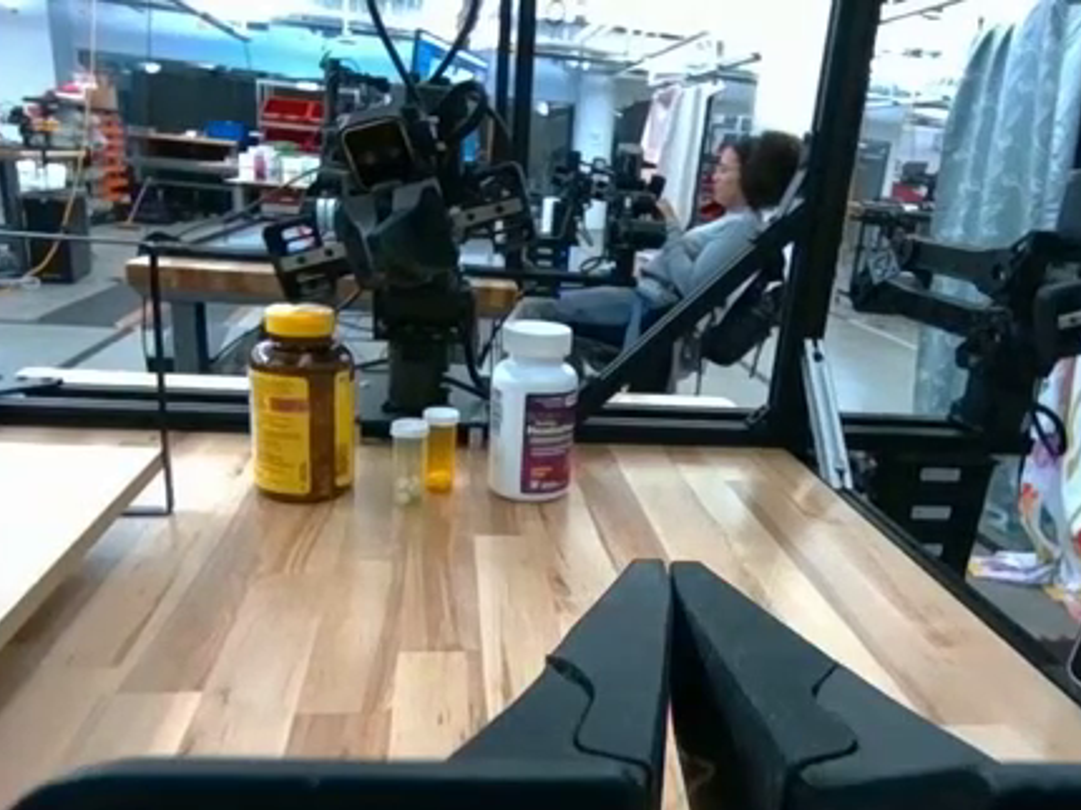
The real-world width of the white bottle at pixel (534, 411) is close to 2.4 inches.
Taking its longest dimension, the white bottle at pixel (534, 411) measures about 5.3 inches.
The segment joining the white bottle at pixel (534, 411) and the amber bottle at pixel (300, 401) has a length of 6.4 inches.
